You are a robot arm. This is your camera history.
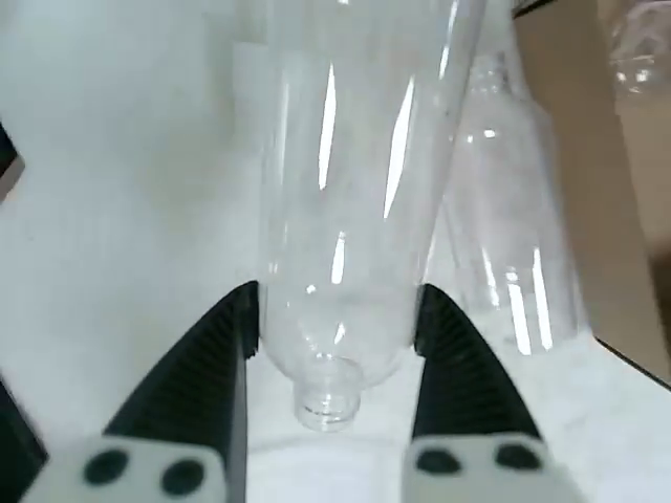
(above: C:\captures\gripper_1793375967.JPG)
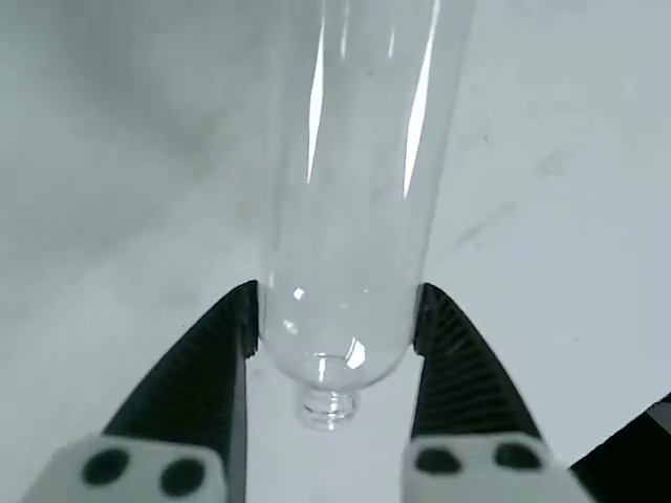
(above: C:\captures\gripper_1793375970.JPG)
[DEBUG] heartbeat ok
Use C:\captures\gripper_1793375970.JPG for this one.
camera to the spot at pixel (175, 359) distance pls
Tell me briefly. Close to 113 mm.
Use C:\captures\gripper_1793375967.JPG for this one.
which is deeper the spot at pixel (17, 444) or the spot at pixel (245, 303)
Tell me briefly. The spot at pixel (17, 444) is more distant.
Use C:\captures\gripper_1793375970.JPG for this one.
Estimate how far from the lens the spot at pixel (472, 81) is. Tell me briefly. It's roughly 176 mm from the lens.
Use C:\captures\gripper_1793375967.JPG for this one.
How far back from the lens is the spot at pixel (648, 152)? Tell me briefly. Approximately 215 mm.
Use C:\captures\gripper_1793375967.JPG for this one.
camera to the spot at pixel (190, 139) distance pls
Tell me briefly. Around 184 mm.
